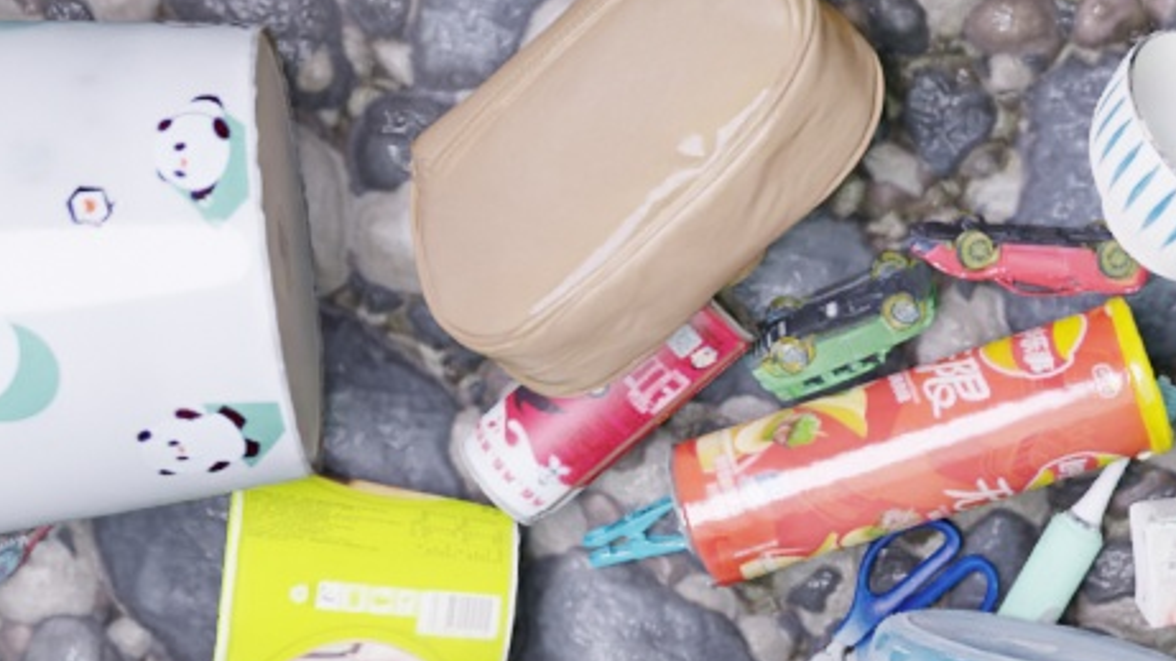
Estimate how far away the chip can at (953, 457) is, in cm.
103.4
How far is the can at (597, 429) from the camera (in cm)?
103.0
